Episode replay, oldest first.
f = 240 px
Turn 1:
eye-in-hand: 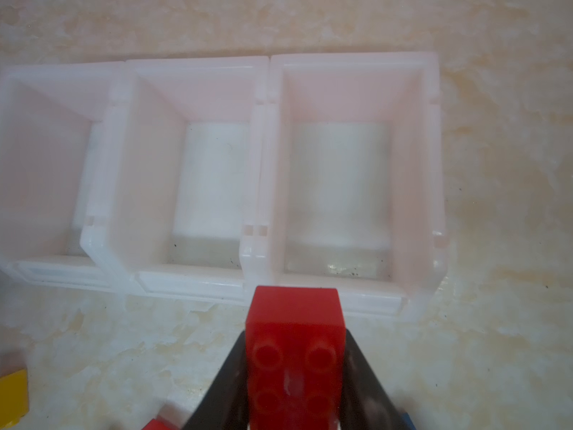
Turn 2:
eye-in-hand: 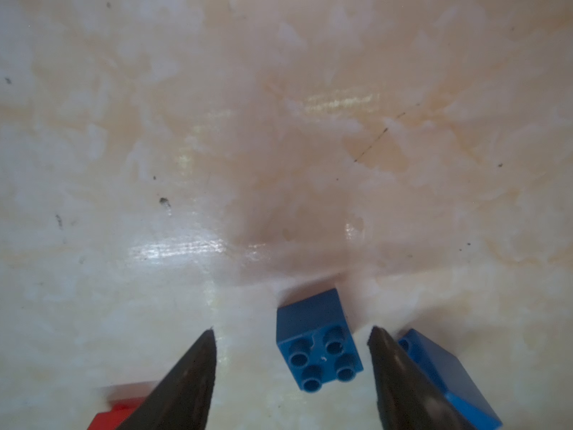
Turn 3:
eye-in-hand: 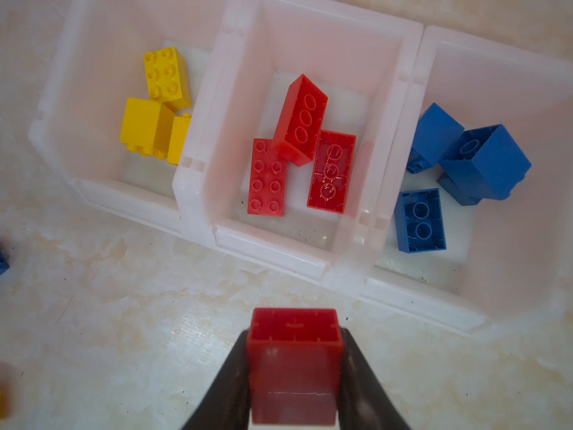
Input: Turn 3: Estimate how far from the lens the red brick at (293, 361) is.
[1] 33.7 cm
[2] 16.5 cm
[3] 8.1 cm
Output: [3]
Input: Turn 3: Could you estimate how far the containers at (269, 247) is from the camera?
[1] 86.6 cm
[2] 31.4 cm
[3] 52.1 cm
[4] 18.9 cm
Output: [4]
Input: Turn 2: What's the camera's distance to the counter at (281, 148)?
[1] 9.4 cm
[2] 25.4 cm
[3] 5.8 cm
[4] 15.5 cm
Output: [1]
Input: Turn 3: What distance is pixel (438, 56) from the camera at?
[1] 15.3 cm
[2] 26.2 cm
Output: [1]
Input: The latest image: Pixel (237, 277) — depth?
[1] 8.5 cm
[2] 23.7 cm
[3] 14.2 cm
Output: [2]
